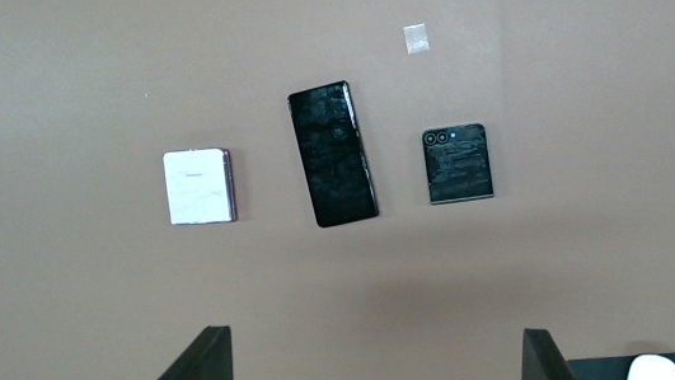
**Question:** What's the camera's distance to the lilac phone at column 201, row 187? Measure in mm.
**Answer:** 566

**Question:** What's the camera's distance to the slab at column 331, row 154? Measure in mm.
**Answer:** 558

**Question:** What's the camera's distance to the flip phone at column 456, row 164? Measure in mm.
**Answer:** 551

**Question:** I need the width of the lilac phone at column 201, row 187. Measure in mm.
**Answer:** 79

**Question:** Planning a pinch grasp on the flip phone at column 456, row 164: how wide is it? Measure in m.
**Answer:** 0.069

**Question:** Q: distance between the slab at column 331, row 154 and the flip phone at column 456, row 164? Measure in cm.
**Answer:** 14.2

